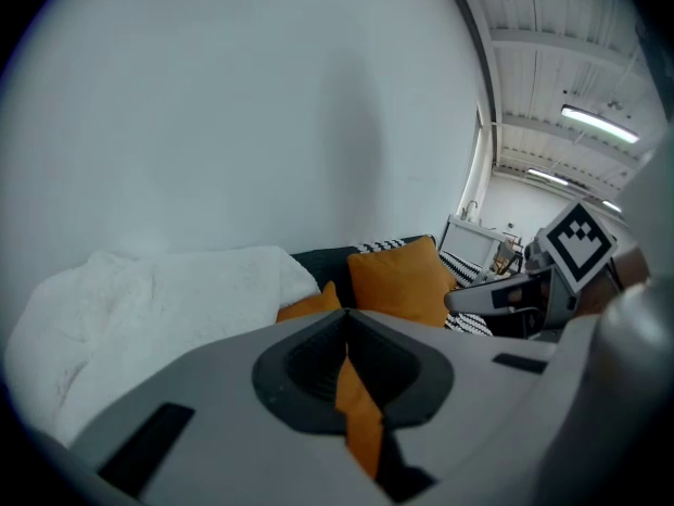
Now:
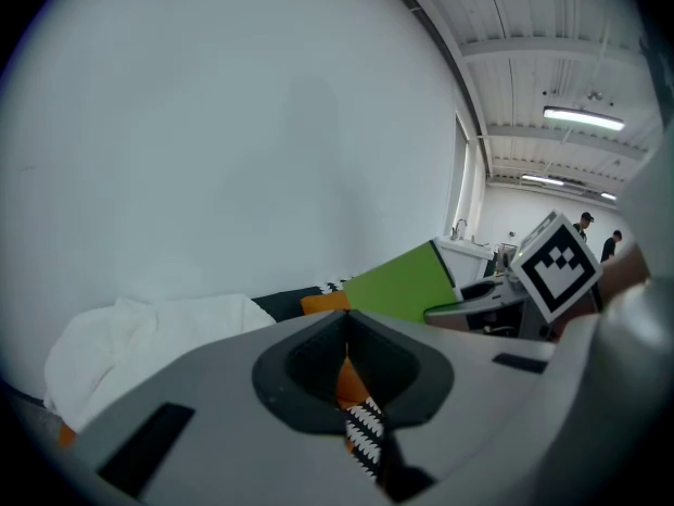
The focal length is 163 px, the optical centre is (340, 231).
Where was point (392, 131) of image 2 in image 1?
[432, 94]
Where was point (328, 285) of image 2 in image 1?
[364, 246]
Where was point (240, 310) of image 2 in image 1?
[278, 266]
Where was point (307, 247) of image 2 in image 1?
[350, 197]
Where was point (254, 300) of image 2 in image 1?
[292, 256]
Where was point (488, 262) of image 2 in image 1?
[500, 243]
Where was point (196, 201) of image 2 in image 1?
[229, 113]
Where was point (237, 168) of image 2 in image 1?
[287, 83]
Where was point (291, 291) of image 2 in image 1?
[327, 249]
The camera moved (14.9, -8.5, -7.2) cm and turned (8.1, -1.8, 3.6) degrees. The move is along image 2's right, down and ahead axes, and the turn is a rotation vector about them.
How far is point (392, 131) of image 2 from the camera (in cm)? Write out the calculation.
In image 1: (432, 94)
Lens distortion: too large to triangulate
Estimated depth ≈ 70.5 cm
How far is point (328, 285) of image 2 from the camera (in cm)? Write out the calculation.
In image 1: (364, 246)
Lens distortion: small
With the camera's turn undone = (364, 246) rotated by (-8.1, 1.8, -3.6) degrees = (372, 268)
Disparity in x = 372 − 328 = 44 px
Pixels from centre = 372 − 340 = 32 px
Depth = (focal length × move right − pixels from centre × move ahead) / disparity = (163 × 14.9 − 32 × (-7.2)) / 44 = (2428.7 − (-230.4)) / 44 = 2659.1 / 44 = 60.4 cm
